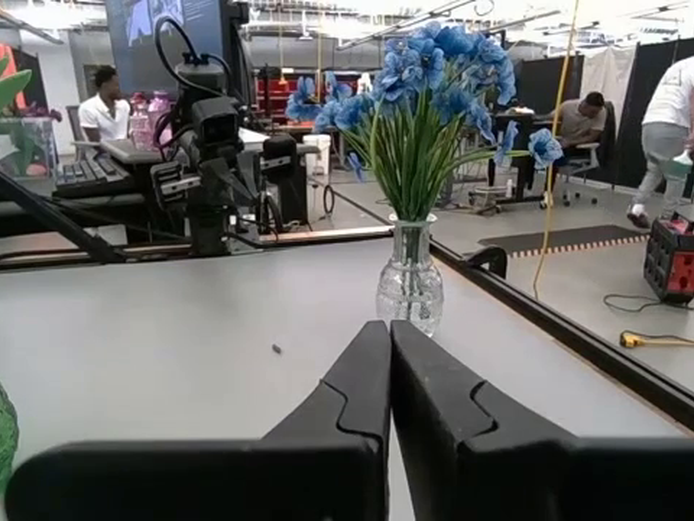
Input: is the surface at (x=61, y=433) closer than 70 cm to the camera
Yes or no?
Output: yes
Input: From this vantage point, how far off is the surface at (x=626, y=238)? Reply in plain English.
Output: It's 432 cm away.
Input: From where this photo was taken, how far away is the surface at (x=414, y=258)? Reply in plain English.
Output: About 49 cm.
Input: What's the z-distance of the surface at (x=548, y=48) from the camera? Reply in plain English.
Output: About 542 cm.
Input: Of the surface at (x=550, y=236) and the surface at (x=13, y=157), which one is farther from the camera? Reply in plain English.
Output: The surface at (x=550, y=236) is deeper.
